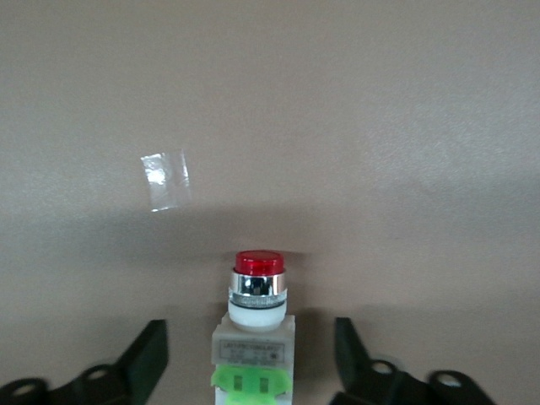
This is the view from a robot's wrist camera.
**Let me know the depth of the red button at pixel <254, 333>.**
Roughly 14.8 centimeters.

**Does the spot at <412, 26> fall at a range of less than 7 centimeters from the camera?**
No.

**what is distance between the red button at pixel <254, 333> and the spot at <260, 248>**
Roughly 4.3 centimeters.

**What's the distance to the spot at <326, 245> from the camera position?**
Roughly 16.9 centimeters.

**If you stretched a string from the spot at <412, 26> straight to the spot at <315, 45>, how long would it be?**
Roughly 4.8 centimeters.

